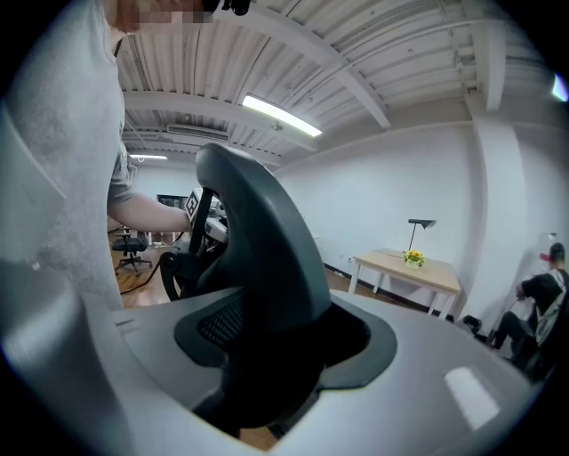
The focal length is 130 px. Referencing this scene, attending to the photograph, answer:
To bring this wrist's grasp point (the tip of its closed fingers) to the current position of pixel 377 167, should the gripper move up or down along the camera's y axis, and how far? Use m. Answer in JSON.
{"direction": "up", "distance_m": 0.994}

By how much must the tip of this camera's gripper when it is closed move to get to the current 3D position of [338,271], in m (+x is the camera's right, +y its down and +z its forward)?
(1.048, 0.876, 2.411)

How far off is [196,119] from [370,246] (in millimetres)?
4166

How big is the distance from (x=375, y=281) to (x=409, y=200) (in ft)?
4.383

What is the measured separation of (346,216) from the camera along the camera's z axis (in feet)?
7.957

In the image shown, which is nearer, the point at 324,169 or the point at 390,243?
the point at 390,243

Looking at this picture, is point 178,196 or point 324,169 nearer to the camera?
point 324,169

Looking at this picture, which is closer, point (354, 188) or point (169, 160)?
point (354, 188)

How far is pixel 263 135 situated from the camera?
115.34 inches

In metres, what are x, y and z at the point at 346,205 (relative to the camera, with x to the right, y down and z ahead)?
(1.145, -0.375, 2.427)

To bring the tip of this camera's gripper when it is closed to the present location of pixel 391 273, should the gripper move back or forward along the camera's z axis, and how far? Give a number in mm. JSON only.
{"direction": "forward", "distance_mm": 820}

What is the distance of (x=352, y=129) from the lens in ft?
6.757

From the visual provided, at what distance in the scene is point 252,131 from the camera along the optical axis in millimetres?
2727

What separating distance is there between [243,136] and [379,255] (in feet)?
12.217

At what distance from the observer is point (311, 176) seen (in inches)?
126.03

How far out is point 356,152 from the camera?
2.179m

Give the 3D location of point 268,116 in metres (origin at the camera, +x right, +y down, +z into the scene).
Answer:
(-0.320, -1.995, 2.065)

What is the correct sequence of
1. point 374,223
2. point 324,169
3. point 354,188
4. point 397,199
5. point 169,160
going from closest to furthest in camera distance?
point 397,199, point 374,223, point 354,188, point 324,169, point 169,160

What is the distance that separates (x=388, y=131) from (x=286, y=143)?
2.472 meters

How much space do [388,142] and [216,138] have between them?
3322 mm

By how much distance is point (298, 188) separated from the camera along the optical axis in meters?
3.649

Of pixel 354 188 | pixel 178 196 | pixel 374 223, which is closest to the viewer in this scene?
pixel 374 223

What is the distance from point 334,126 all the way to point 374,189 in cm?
149.9

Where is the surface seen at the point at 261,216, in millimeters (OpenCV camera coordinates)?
(-12, -4, 65)

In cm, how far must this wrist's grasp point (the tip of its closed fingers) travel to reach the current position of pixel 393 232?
226.8

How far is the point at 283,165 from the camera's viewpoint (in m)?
4.111

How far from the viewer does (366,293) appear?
178.7 centimetres
